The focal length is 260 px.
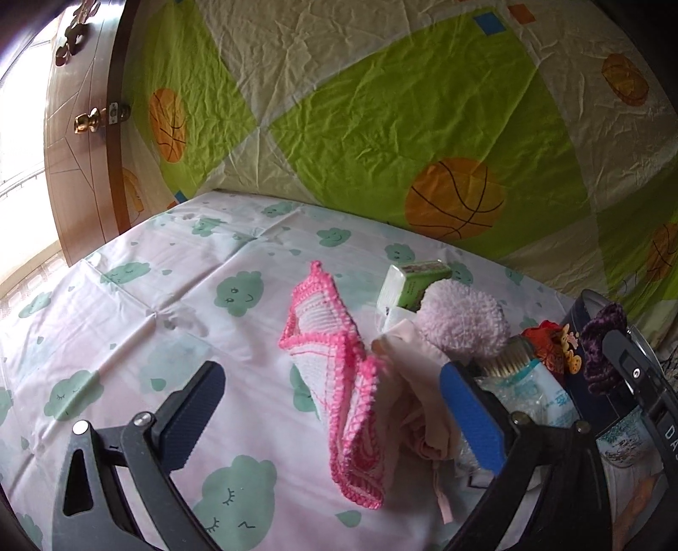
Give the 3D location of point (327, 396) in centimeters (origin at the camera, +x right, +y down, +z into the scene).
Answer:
(-0.2, 4.7, 10.7)

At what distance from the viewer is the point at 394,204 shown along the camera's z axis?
37.2 centimetres

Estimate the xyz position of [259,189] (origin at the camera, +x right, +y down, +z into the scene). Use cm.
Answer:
(-13.1, -18.3, 43.3)

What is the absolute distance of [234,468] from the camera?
0.115 metres

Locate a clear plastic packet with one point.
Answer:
[534, 386]

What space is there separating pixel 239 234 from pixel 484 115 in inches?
14.77

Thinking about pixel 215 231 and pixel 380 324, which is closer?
pixel 380 324

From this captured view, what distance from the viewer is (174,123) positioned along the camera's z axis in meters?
0.366

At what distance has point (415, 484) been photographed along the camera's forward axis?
119 mm

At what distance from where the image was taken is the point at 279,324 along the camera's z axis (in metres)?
0.215

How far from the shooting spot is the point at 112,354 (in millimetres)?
149

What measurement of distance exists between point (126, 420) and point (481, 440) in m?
0.197

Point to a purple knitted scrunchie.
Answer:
(596, 348)

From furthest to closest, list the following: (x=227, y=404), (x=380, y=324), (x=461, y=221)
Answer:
(x=461, y=221) > (x=380, y=324) > (x=227, y=404)

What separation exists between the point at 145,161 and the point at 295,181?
1.464 feet

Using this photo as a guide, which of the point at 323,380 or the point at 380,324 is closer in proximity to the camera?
the point at 323,380

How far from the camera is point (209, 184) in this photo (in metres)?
0.448

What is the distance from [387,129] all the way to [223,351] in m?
0.333

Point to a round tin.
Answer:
(593, 403)

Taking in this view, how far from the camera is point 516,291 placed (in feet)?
1.081

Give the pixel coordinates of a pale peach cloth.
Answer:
[420, 407]

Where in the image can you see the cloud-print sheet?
(170, 305)
